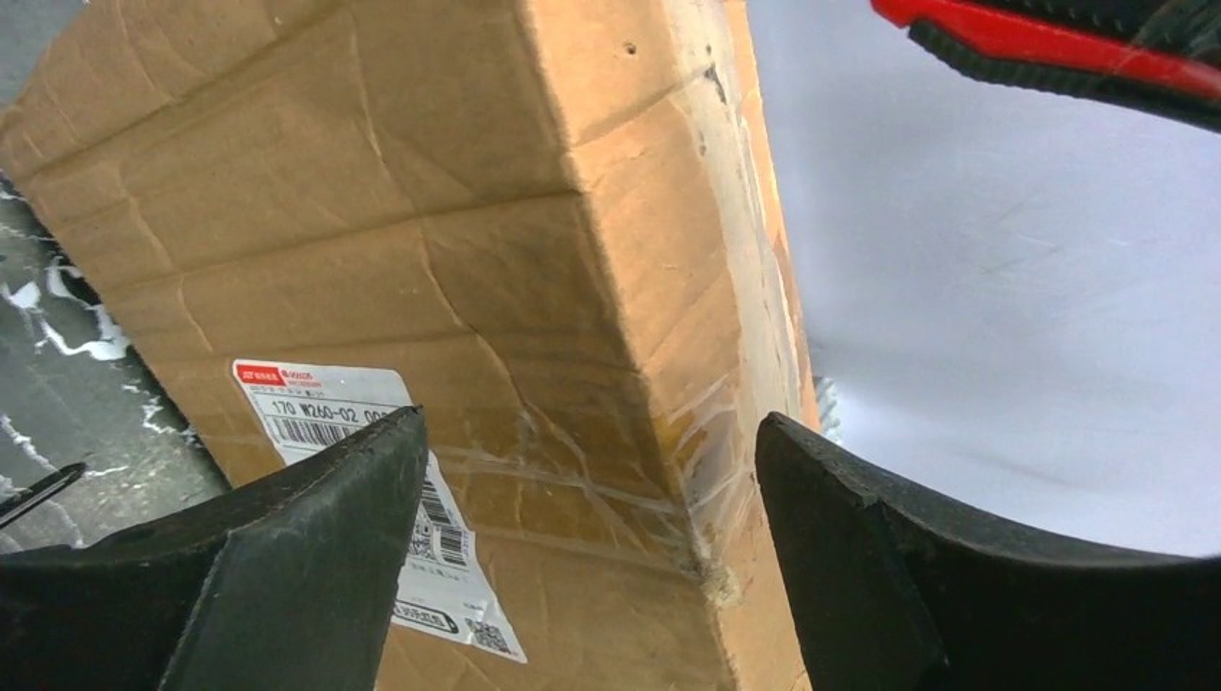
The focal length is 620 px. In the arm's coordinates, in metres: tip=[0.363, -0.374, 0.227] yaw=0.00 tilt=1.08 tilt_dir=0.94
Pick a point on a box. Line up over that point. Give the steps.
Box: at (431, 218)
Spot straight below the gripper: (589, 425)
Offset right in the image ≈ -0.035 m
Offset up in the image ≈ 0.047 m
Image right, in the arm's axes = (cos(yaw), sin(yaw)) = (cos(0.00), sin(0.00)) = (1.000, 0.000)
Image up, in the arm's axes = (-sin(yaw), cos(yaw)) = (0.000, 1.000)
Move = offset right × image right + offset up × image up = -0.035 × (1.000, 0.000) + 0.047 × (0.000, 1.000) = (-0.035, 0.047) m
Goal = tip + move = (0.363, -0.374) + (-0.035, 0.047) = (0.328, -0.327) m
Distance to move = √((-0.035)² + 0.047²) = 0.059 m
Already lined up (within 0.02 m)? 0.059 ≥ 0.02, so no
